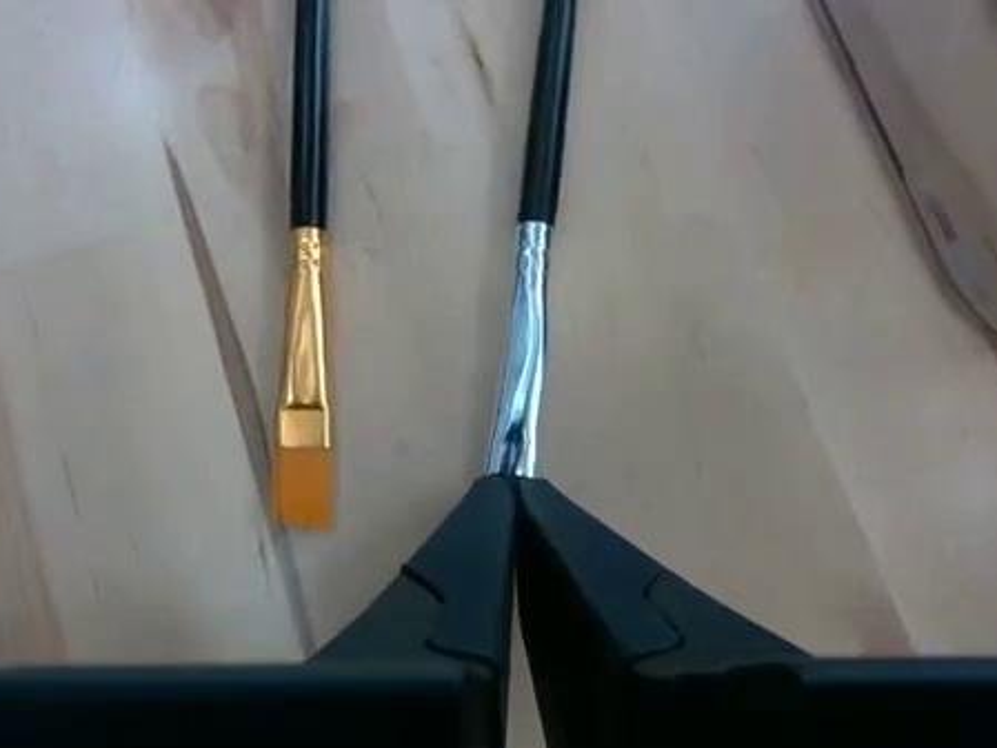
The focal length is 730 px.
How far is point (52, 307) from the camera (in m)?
0.110
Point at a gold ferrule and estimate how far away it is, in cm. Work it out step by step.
Pixel: (307, 351)
Opposite edges: (304, 227), (304, 447)
Apparent size = 447 − 227 = 220 px
True size ≈ 3.4 cm
Depth = focal length × true size ÷ apparent size = 730 × 3.4 ÷ 220 = 11.3 cm
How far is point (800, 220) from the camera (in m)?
0.122
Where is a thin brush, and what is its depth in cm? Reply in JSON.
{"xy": [307, 420], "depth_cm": 10.7}
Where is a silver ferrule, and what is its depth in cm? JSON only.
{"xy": [522, 378], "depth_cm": 11.1}
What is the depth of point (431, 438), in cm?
11.0
